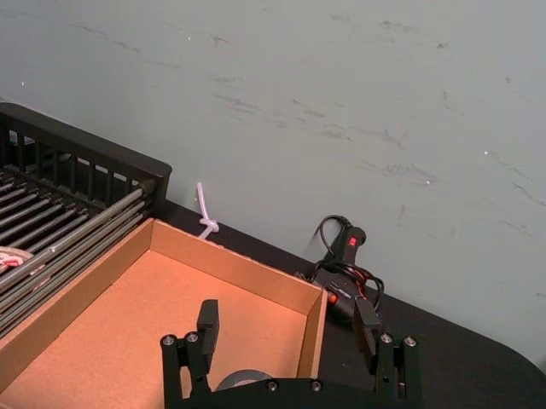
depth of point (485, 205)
Roughly 36.9 centimetres
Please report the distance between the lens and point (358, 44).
Roughly 33.7 centimetres
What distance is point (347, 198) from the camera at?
Roughly 40.7 centimetres
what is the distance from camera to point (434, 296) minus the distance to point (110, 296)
Roughly 12.8 centimetres
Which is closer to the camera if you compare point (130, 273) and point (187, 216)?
Point (130, 273)
